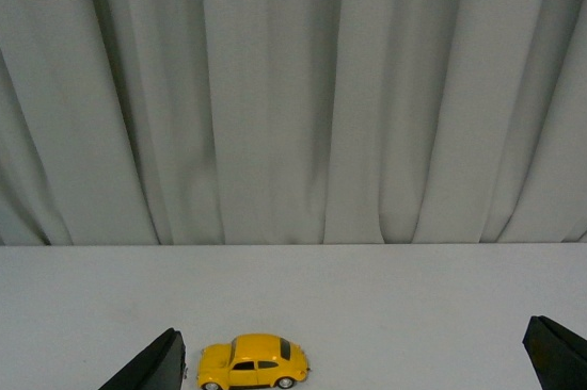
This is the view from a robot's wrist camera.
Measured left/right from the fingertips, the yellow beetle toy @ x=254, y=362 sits two inches left.
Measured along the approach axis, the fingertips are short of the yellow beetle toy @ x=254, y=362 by seven inches.
